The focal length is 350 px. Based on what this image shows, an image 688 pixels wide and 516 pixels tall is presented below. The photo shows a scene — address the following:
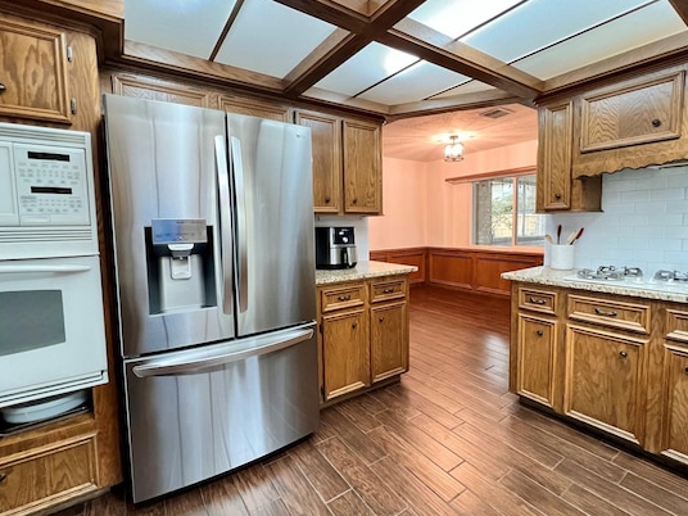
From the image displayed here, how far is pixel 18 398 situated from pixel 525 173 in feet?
19.6

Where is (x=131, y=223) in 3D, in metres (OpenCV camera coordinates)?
(-0.91, -0.15, 1.50)

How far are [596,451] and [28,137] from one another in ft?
10.3

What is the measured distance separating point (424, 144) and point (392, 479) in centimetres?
449

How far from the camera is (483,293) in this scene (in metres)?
5.88

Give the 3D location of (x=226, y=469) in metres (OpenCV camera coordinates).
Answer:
(-0.59, 1.07, 1.79)

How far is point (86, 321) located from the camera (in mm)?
1485

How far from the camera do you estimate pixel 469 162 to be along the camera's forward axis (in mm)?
5907

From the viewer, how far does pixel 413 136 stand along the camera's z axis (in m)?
4.65

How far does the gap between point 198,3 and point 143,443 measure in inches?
79.0

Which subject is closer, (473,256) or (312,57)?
(312,57)

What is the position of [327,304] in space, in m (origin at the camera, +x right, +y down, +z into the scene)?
(-0.10, 0.31, 2.32)

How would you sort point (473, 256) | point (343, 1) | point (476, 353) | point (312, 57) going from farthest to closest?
point (473, 256) > point (476, 353) > point (312, 57) > point (343, 1)

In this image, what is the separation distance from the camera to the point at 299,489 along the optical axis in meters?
1.74

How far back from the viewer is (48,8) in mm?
1390

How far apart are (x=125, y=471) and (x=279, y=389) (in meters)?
0.80

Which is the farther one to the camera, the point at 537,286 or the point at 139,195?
the point at 537,286

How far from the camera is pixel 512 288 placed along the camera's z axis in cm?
243

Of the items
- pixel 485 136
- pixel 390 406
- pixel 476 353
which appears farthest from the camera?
pixel 485 136

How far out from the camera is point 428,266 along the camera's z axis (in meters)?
6.87

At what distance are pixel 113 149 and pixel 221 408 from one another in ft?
4.23

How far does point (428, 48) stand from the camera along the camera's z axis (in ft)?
5.85

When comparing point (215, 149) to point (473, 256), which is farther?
point (473, 256)
